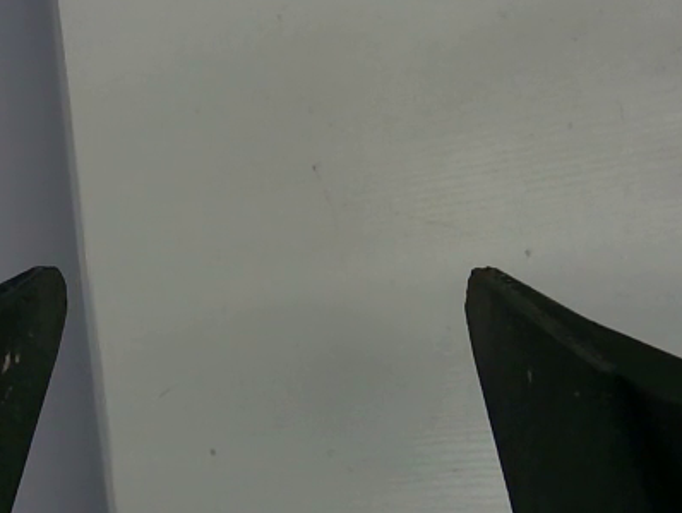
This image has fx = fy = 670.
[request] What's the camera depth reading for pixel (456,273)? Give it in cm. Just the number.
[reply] 35.0
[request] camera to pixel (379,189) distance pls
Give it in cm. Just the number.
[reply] 36.4
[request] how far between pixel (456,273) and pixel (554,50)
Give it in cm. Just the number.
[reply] 12.0
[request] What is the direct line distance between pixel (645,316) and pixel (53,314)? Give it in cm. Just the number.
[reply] 26.8
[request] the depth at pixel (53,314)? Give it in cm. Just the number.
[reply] 14.2
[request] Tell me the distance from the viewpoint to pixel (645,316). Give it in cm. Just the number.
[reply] 31.9
